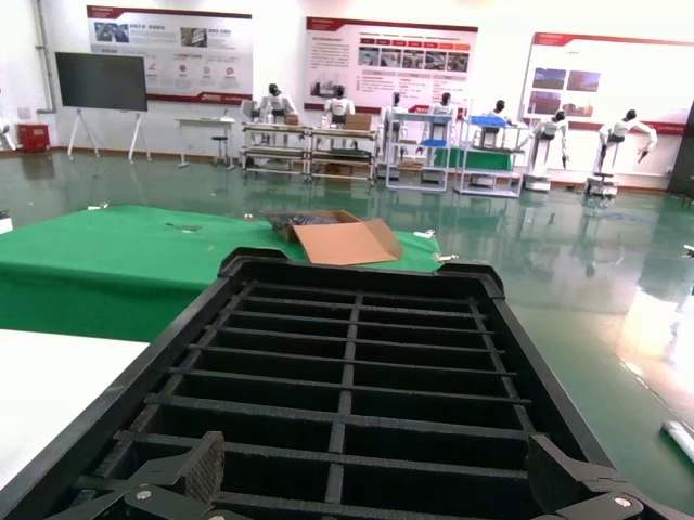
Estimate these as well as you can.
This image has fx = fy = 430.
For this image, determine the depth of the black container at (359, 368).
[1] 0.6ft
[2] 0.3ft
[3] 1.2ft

3

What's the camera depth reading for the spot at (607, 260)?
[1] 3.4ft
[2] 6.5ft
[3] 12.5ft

3

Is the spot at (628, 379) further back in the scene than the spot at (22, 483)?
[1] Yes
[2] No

1

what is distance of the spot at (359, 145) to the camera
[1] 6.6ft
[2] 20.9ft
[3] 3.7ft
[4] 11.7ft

2

